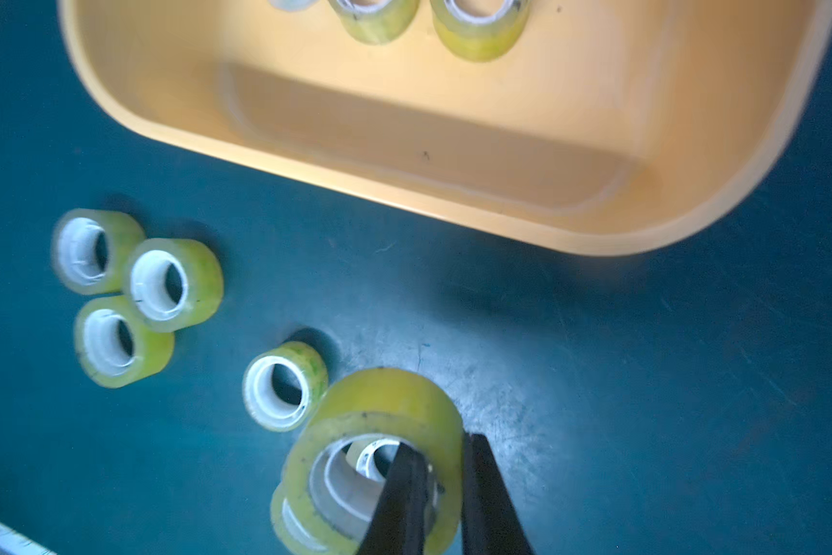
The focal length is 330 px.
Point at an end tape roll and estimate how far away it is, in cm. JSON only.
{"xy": [108, 365], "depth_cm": 18.4}
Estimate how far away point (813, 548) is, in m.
0.149
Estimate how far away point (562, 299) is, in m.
0.157
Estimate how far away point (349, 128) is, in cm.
16.5
